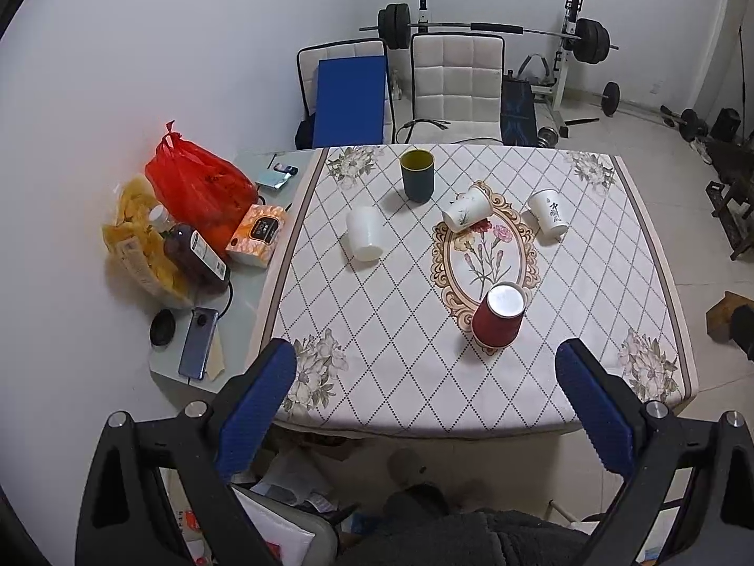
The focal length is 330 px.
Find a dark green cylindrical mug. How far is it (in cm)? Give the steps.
Position in the image: (417, 162)
Edge pixels: (417, 149), (417, 202)
Apparent size = 202 - 149 = 53 px
Real size ≈ 11.9 cm
Distance = focal length × real size / apparent size = 330 × 11.9 / 53 = 74.1 cm
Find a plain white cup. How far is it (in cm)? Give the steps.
Position in the image: (364, 222)
Edge pixels: (364, 206), (365, 261)
Apparent size = √((365 - 364)² + (261 - 206)²) = 55 px
Real size ≈ 11.0 cm
Distance = focal length × real size / apparent size = 330 × 11.0 / 55 = 66.0 cm
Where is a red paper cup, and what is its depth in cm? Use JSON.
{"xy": [496, 322], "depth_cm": 47.6}
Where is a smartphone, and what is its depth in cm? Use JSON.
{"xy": [203, 324], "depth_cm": 56.7}
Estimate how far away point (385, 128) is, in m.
1.385
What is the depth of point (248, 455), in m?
0.069
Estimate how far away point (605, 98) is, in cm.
226.8
